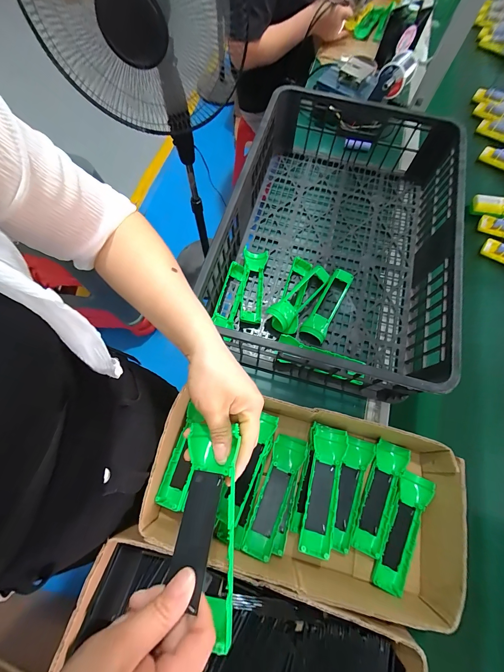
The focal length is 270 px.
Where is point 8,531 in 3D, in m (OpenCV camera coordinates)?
(-0.201, 0.162, 0.225)

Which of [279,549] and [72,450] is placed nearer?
[72,450]

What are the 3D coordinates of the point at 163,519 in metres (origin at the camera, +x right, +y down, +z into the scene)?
(-0.134, 0.280, 0.416)

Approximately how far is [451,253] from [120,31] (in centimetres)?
74.7

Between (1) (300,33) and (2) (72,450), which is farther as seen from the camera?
(1) (300,33)

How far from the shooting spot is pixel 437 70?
0.622 meters

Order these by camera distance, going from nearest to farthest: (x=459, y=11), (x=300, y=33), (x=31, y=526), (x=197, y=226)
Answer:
(x=31, y=526) < (x=459, y=11) < (x=300, y=33) < (x=197, y=226)

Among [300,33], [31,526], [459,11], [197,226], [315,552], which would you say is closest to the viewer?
[31,526]

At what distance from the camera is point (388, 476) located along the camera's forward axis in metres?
0.437

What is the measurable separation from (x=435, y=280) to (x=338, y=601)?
507mm

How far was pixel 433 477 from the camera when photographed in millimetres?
426

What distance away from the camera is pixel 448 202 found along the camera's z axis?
51.3 cm

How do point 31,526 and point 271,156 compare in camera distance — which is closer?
point 31,526

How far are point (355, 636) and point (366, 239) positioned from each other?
67.3cm

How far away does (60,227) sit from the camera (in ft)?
0.780

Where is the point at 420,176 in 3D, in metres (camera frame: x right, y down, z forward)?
(0.398, -0.376, 0.644)

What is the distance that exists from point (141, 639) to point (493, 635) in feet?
7.797

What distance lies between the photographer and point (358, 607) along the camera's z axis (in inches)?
13.51

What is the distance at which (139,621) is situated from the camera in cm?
18.1

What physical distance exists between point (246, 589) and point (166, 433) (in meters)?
0.238

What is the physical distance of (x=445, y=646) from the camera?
1.601 m

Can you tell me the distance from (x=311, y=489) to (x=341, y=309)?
33.3 centimetres

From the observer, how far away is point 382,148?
0.634m
